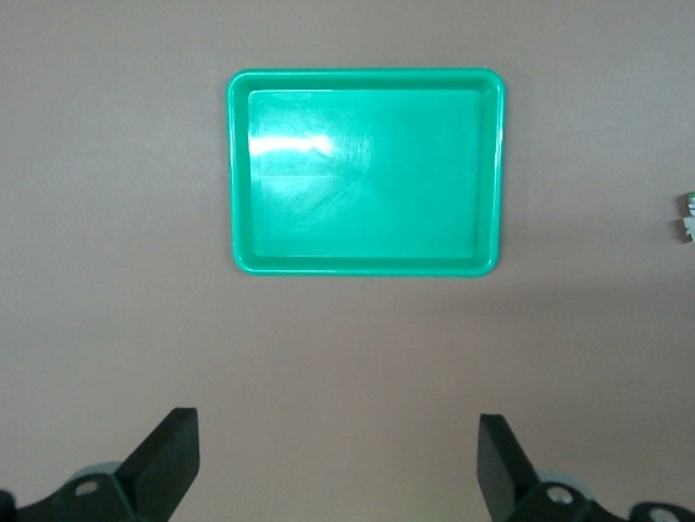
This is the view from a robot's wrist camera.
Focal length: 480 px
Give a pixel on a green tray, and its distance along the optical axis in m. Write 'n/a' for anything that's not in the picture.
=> (366, 170), 0.61 m
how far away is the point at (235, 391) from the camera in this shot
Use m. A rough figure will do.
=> 0.67 m
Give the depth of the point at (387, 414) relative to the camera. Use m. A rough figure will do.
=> 0.66 m
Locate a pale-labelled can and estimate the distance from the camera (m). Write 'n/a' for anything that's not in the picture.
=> n/a
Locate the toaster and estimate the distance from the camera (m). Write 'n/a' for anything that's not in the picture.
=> n/a
